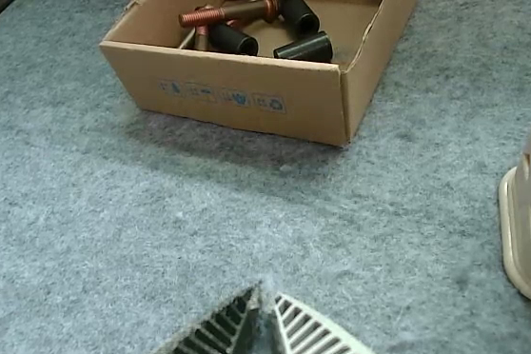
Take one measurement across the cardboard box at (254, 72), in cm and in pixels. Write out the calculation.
Actual span ≈ 16.0 cm
Edge pixels: (115, 72), (382, 72)
Apparent span = 382 - 115 = 267 px
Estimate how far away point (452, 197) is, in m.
0.207
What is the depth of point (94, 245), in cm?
23.4
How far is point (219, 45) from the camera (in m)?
0.292
